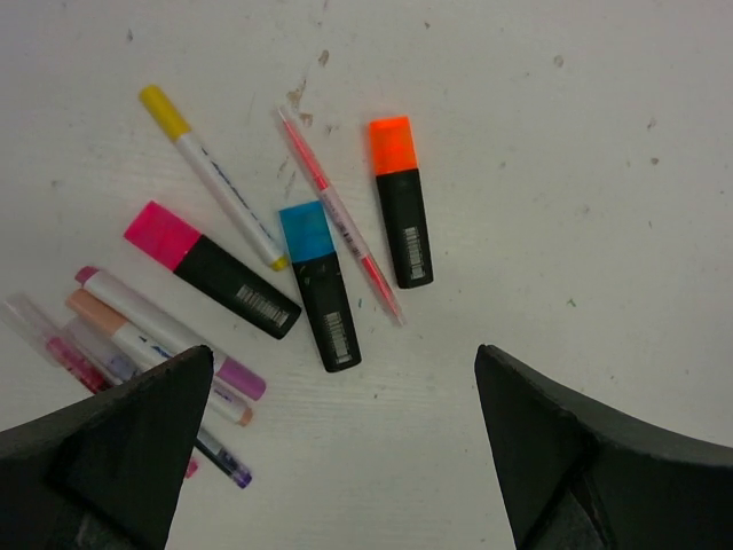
Question: From the camera's view, which side of the yellow cap at (156, 102), right or left, is farther from the gripper?
Answer: Left

Question: To tow the orange cap at (391, 136) over to the pink cap at (156, 232), which way should the robot drag it, left or right?
Answer: Left

Question: Would 'it's to the right of the yellow cap at (156, 102)' be a correct hint for locating the orange cap at (391, 136) in this photo?
Answer: Yes

Question: If the gripper swept sideways toward the pink cap at (156, 232), which of its sides, left or right, would the gripper reach first, as seen from the camera?
Answer: Right

